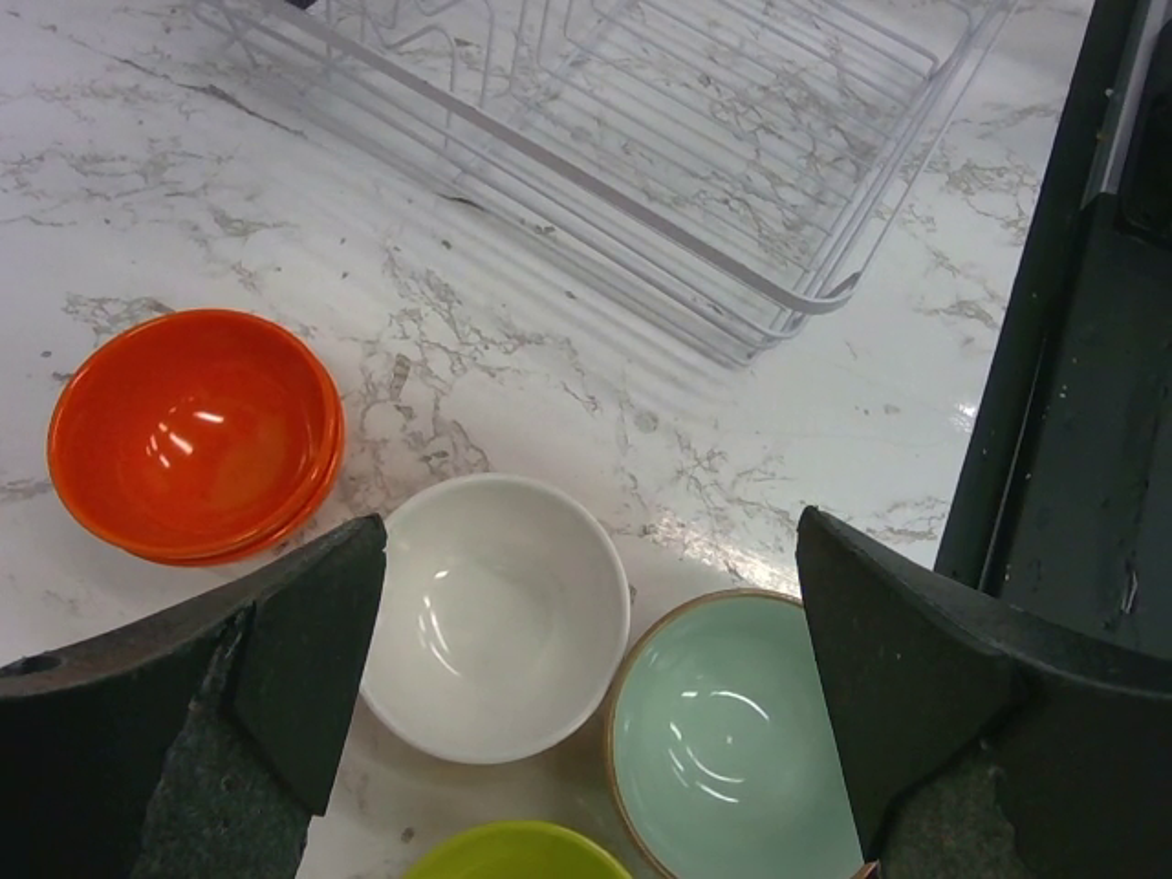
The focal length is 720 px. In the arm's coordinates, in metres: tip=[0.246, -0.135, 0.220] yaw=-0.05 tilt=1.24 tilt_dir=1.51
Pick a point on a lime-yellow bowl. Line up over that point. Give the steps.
Lime-yellow bowl: pixel (506, 850)
Going straight down, the gripper lands at: (583, 624)
Error right in the image ≈ -0.031 m
Error up in the image ≈ -0.087 m
Image right, in the arm's axes = (cos(yaw), sin(yaw)) = (cos(-0.05), sin(-0.05)) = (0.999, -0.050)
Image up, in the arm's axes = (-sin(yaw), cos(yaw)) = (0.050, 0.999)
Move = error right × image right + error up × image up = -0.031 × (0.999, -0.050) + (-0.087) × (0.050, 0.999) = (-0.035, -0.085) m
Target = tip + move = (0.246, -0.135) + (-0.035, -0.085) = (0.211, -0.220) m
Distance to move = √((-0.035)² + (-0.085)²) = 0.092 m
Lined up already (within 0.02 m)? 0.092 ≥ 0.02, so no
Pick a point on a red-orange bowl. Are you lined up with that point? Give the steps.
Red-orange bowl: pixel (196, 429)
Going straight down, the gripper lands at: (583, 624)
Error right in the image ≈ -0.180 m
Error up in the image ≈ 0.088 m
Image right, in the arm's axes = (cos(yaw), sin(yaw)) = (cos(-0.05), sin(-0.05)) = (0.999, -0.050)
Image up, in the arm's axes = (-sin(yaw), cos(yaw)) = (0.050, 0.999)
Move = error right × image right + error up × image up = -0.180 × (0.999, -0.050) + 0.088 × (0.050, 0.999) = (-0.175, 0.097) m
Target = tip + move = (0.246, -0.135) + (-0.175, 0.097) = (0.071, -0.038) m
Distance to move = √((-0.175)² + 0.097²) = 0.200 m
Lined up (within 0.02 m)? 0.200 ≥ 0.02, so no
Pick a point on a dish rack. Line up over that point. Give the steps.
Dish rack: pixel (718, 156)
Going straight down, the gripper lands at: (583, 624)
Error right in the image ≈ 0.086 m
Error up in the image ≈ 0.290 m
Image right, in the arm's axes = (cos(yaw), sin(yaw)) = (cos(-0.05), sin(-0.05)) = (0.999, -0.050)
Image up, in the arm's axes = (-sin(yaw), cos(yaw)) = (0.050, 0.999)
Move = error right × image right + error up × image up = 0.086 × (0.999, -0.050) + 0.290 × (0.050, 0.999) = (0.100, 0.285) m
Target = tip + move = (0.246, -0.135) + (0.100, 0.285) = (0.346, 0.150) m
Distance to move = √(0.100² + 0.285²) = 0.302 m
Lined up already (within 0.02 m)? 0.302 ≥ 0.02, so no
